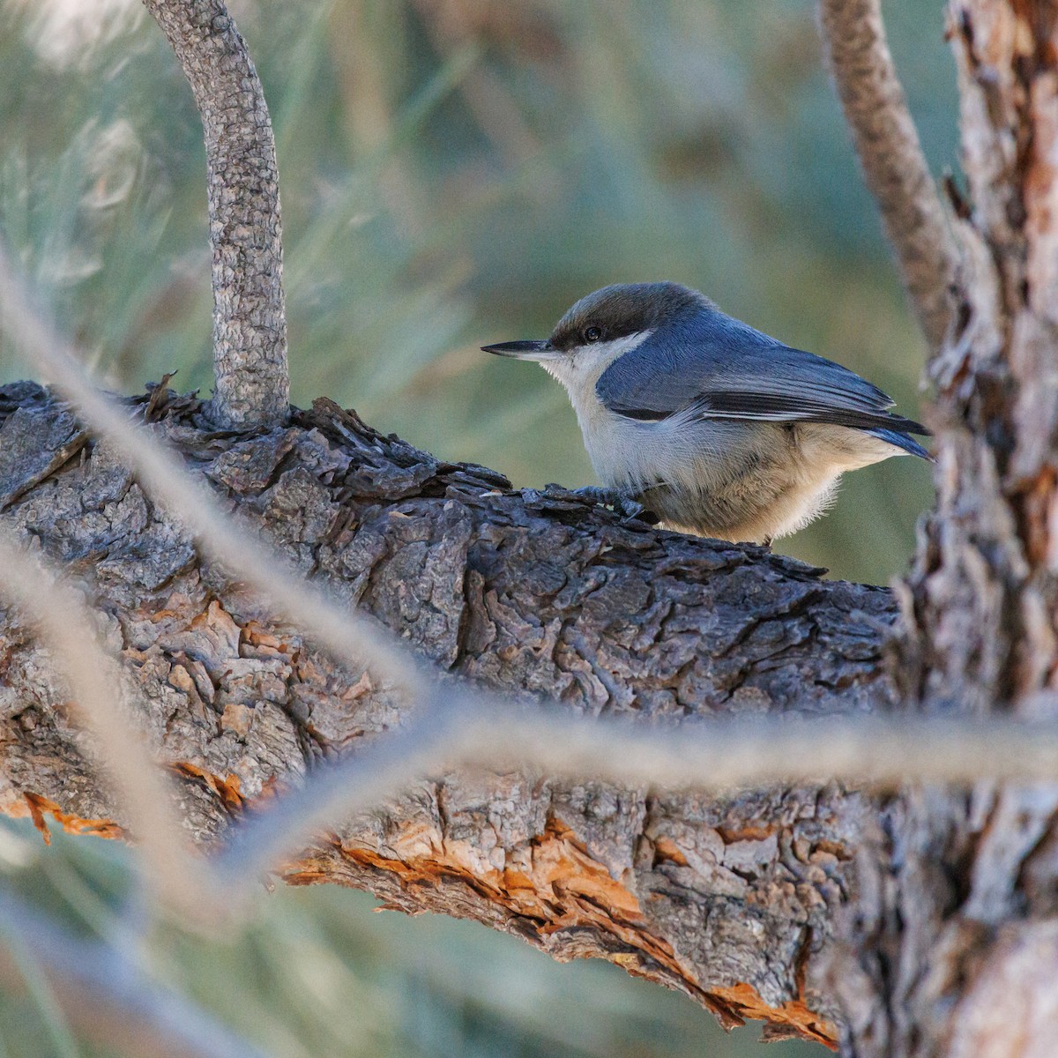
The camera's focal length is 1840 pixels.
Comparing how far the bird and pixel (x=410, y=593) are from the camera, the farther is the bird.
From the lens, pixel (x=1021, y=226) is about 0.221 meters away.
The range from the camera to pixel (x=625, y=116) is 0.449 meters.
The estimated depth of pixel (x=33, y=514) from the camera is 0.291 meters.
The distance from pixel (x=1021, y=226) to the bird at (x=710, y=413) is 0.166 meters.
